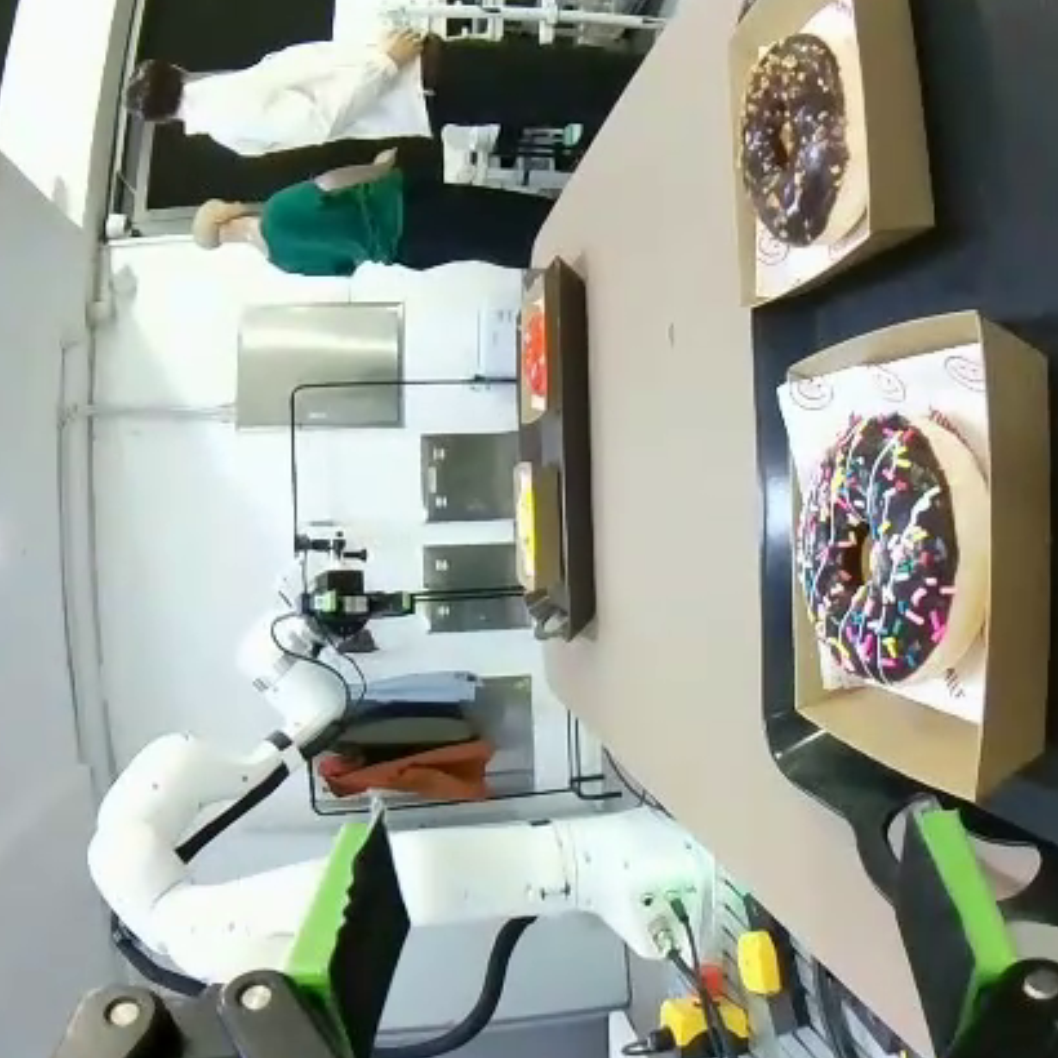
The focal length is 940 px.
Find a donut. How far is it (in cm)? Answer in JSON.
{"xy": [896, 501], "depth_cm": 29.1}
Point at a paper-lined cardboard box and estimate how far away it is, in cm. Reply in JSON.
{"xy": [961, 754], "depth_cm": 27.2}
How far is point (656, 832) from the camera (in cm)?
104.7
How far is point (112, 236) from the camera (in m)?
3.509
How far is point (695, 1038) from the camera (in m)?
0.927
